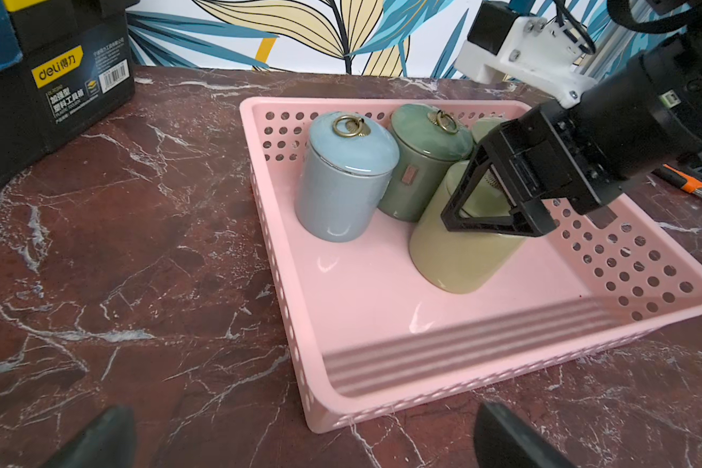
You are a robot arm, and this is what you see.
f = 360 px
How far ahead, along the approach direction, is the pink basket seen at (395, 344) from the gripper fingers?
1: 26.3 cm
2: 15.0 cm
3: 8.6 cm
4: 4.9 cm

2

Tell me whether the jaws would still fall short of the blue canister seen at (352, 155) once pushed 31 cm along their axis.
1: Yes
2: No

2

left or right for the pink basket seen at (395, 344)
1: left
2: right

2

Could you tell me how far to the left or right the blue canister seen at (352, 155) is from the fingers?
1: right: 3.9 cm
2: left: 3.9 cm

1

